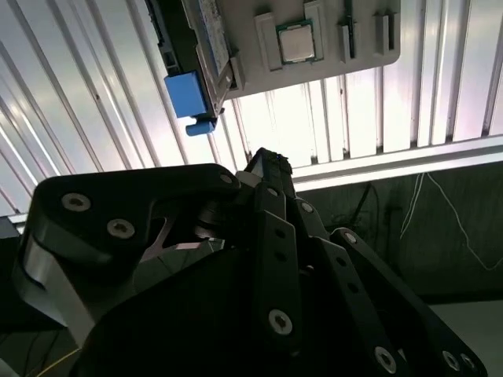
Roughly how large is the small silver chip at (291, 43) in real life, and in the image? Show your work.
True span ≈ 3.1 cm
Endpoints: (281, 46), (312, 40)
Span in pixels = √((312 - 281)² + (46 - 40)²) = 32 px
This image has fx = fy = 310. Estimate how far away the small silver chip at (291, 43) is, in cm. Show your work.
Depth = focal length · true span / span in pixels = 310 · 3.1 / 32 = 30.0 cm
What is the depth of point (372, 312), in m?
0.08
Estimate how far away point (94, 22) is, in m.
0.32
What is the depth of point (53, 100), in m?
0.37
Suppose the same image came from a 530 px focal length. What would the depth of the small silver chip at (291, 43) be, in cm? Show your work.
Depth = focal length · true span / span in pixels = 530 · 3.1 / 32 = 51.3 cm
